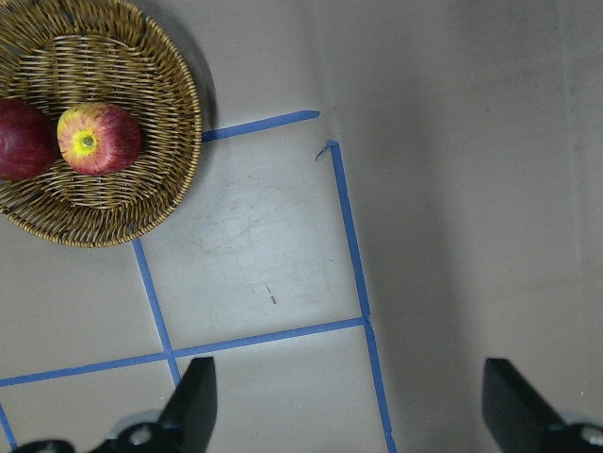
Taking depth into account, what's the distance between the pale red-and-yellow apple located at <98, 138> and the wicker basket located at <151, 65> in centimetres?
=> 9.7
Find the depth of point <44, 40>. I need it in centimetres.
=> 43.1
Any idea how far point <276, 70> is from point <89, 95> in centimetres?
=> 19.2
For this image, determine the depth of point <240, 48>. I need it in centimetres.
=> 43.4
